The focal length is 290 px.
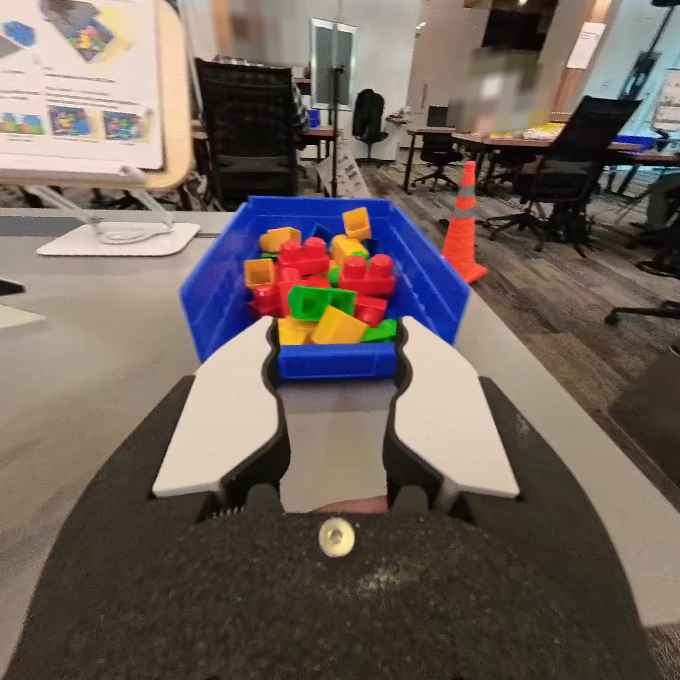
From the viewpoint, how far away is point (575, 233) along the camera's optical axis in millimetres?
2632

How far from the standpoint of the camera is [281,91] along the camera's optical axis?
1.475 m

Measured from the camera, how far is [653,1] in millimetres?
2943

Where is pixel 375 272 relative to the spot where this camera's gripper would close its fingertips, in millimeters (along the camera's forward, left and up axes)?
(188, -42, 68)

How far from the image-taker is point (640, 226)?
3170mm

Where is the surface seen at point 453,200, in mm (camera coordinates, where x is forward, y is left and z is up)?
(3816, -1523, 1864)

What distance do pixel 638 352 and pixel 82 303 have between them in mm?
2153

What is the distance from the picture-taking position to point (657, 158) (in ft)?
7.508

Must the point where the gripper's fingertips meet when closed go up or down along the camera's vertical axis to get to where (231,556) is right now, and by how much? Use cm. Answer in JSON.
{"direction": "down", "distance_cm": 4.5}

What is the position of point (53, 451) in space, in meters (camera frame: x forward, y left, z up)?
(0.212, 0.213, -0.083)

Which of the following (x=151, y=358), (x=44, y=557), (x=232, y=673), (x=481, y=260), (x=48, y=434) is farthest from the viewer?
(x=481, y=260)

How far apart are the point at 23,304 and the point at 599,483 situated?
62.2cm

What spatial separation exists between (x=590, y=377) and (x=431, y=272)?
1487 mm

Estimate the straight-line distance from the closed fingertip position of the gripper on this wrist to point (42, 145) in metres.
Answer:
0.521

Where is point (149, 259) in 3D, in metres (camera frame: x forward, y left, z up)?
(0.474, 0.317, 0.134)

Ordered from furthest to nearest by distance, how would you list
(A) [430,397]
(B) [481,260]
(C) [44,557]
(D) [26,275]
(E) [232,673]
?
(B) [481,260] → (D) [26,275] → (C) [44,557] → (A) [430,397] → (E) [232,673]

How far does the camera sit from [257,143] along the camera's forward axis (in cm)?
161.5

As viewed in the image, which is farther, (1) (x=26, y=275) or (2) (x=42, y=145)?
(1) (x=26, y=275)

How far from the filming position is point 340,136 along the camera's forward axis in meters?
2.090

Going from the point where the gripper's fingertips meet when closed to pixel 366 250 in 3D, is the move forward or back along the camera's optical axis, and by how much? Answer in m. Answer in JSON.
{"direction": "forward", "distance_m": 0.243}

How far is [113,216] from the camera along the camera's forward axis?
63.6 centimetres

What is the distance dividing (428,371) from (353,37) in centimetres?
190.8

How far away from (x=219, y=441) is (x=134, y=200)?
3478 millimetres

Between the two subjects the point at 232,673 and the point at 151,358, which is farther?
the point at 151,358

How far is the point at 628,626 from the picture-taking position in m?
0.043

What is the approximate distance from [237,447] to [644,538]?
26.4cm

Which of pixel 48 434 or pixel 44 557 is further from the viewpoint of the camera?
pixel 48 434
